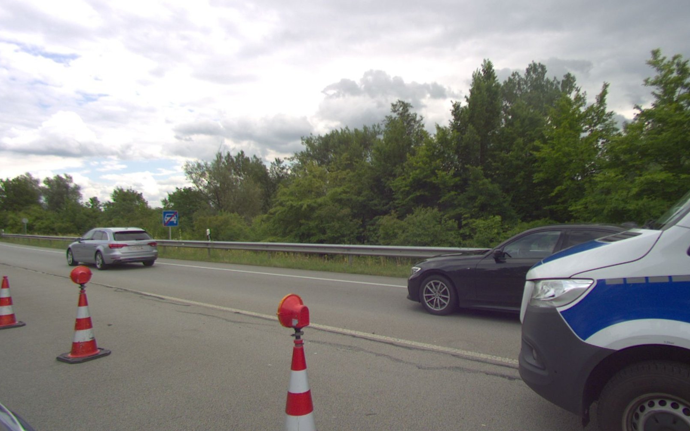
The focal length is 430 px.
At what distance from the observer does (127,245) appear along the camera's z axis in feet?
46.9

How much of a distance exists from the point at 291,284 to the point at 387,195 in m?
12.3

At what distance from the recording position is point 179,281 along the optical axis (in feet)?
39.0

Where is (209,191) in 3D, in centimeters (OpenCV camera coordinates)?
(-1563, -277, 5056)

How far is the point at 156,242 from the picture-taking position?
1504 cm

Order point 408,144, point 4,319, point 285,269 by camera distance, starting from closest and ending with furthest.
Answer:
1. point 4,319
2. point 285,269
3. point 408,144

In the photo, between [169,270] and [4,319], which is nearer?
[4,319]

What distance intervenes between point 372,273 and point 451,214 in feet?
21.8

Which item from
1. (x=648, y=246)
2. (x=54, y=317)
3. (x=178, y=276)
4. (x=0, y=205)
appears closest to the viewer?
(x=648, y=246)

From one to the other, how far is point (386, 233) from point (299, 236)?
538cm

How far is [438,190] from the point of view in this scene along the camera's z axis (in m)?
18.6

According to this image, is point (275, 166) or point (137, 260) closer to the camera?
point (137, 260)

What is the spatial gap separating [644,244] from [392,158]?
19.3 meters

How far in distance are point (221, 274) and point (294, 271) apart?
2.19m

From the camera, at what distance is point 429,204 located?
1978cm

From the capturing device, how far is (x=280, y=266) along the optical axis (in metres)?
14.7

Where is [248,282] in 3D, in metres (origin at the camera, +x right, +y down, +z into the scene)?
(-2.51, 1.70, 11.29)

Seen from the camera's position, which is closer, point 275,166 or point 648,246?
point 648,246

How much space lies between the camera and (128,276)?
43.9 ft

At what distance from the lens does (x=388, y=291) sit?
30.8 ft

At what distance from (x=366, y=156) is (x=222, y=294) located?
17.2 m

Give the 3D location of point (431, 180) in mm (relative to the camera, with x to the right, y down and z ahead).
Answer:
(3576, -1402, 17445)

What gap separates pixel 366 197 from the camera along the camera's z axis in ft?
69.7
